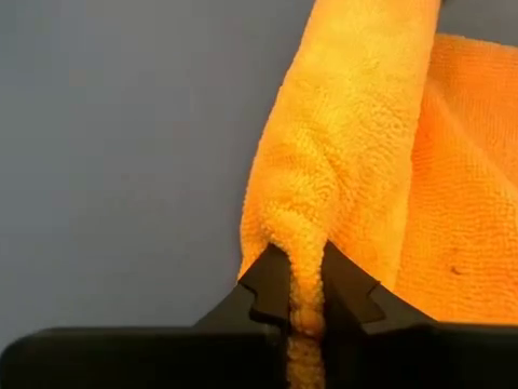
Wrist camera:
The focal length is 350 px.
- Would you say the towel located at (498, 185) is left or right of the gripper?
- right
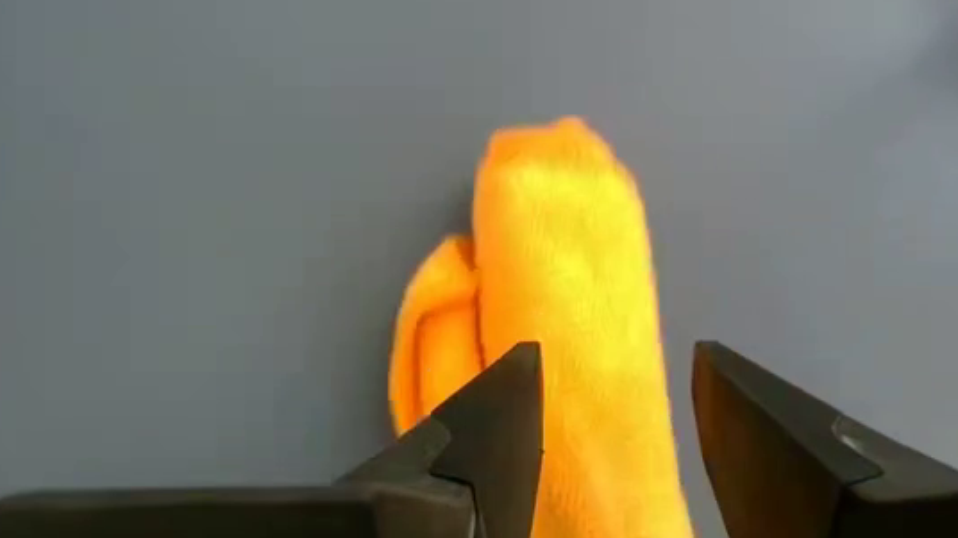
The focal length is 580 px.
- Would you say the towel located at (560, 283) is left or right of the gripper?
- left
